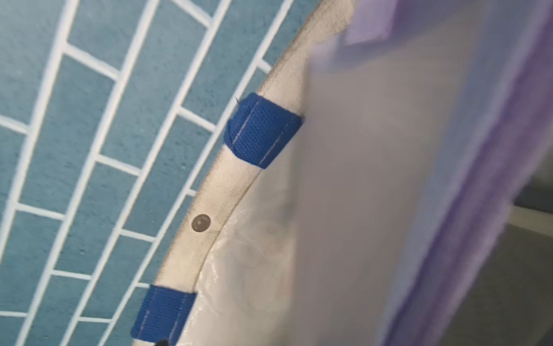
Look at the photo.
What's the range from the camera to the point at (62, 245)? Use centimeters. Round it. Roughly 22cm
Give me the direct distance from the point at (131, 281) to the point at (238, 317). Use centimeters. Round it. Roughly 14cm
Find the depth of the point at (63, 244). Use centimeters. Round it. Roughly 22cm
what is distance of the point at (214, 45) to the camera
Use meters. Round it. Roughly 0.20m
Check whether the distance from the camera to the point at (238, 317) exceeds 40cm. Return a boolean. False
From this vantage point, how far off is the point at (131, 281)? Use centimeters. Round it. Roughly 27cm
